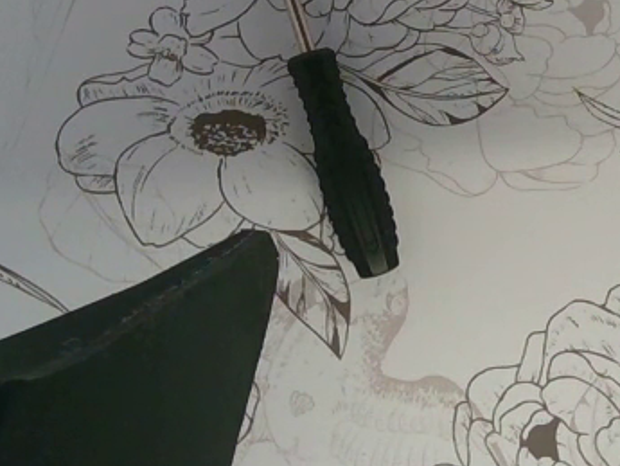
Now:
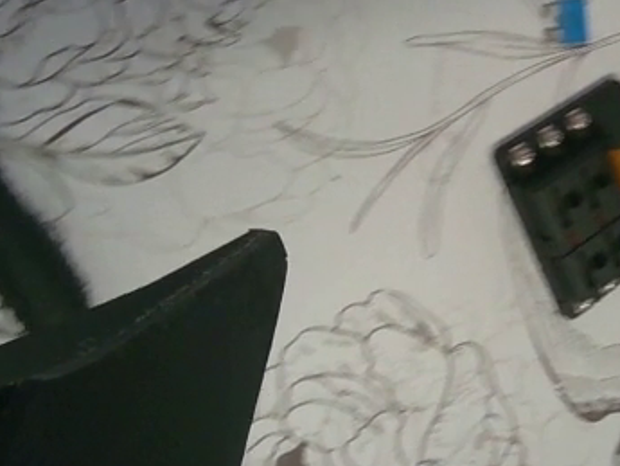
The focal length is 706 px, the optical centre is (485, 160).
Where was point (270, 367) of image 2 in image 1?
[537, 332]
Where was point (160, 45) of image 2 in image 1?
[483, 2]
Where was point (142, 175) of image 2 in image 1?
[452, 119]
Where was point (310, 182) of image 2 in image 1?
[597, 151]
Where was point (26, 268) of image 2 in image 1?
[352, 182]
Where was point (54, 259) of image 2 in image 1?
[375, 179]
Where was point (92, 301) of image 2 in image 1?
[393, 231]
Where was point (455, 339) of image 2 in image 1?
out of view
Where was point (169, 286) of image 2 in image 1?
on the gripper
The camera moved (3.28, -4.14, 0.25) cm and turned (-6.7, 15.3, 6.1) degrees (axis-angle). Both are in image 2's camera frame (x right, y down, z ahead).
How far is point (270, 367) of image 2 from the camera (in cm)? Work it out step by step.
In image 1: (537, 332)
Lens distortion: small
Corrected for the turn = (537, 332) rotated by (6.7, -15.3, -6.1) degrees = (361, 252)
Parallax in y = 252 − 367 = -115 px
Pixels from centre = 252 − 160 = 92 px
Depth = (focal length × move down − pixels from centre × move ahead) ÷ parallax = (706 × (-4.14) − 92 × 0.25) ÷ (-115) = (-2922.84 − 23) ÷ (-115) = -2945.84 ÷ (-115) = 25.6 cm
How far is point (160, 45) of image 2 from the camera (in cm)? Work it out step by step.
In image 1: (483, 2)
Lens distortion: small
Corrected for the turn = (483, 2) rotated by (6.7, -15.3, -6.1) degrees = (263, -85)
Parallax in y = -85 − 45 = -130 px
Pixels from centre = -85 − 160 = -245 px
Depth = (focal length × move down − pixels from centre × move ahead) ÷ parallax = (706 × (-4.14) − (-245) × 0.25) ÷ (-130) = (-2922.84 − (-61.25)) ÷ (-130) = -2861.59 ÷ (-130) = 22.0 cm
